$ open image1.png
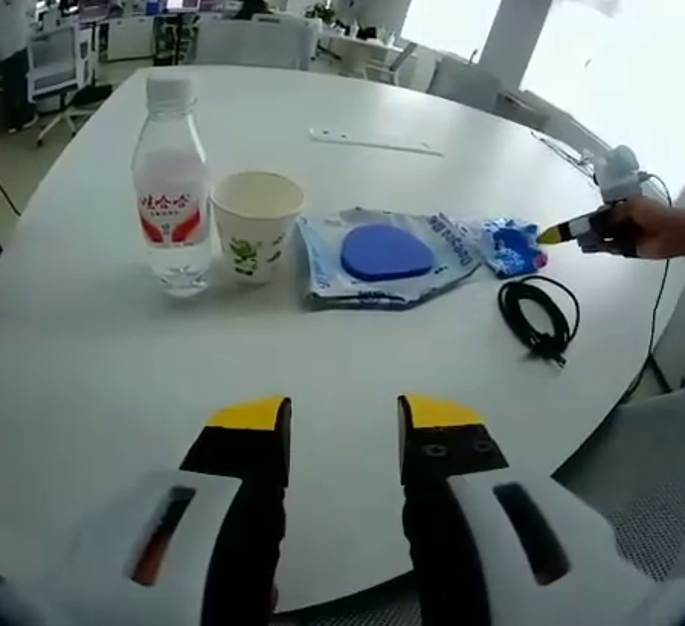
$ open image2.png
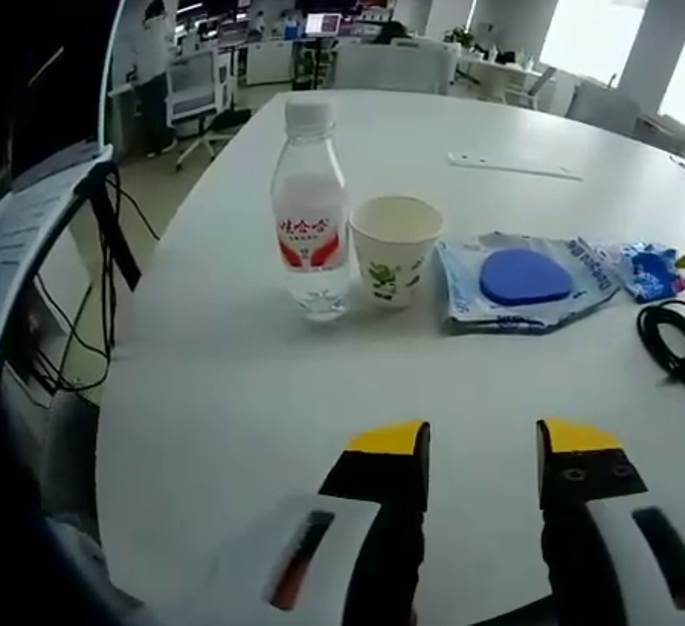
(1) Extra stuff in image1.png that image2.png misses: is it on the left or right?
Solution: right
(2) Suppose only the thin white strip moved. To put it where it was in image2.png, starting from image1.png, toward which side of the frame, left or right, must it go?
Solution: right
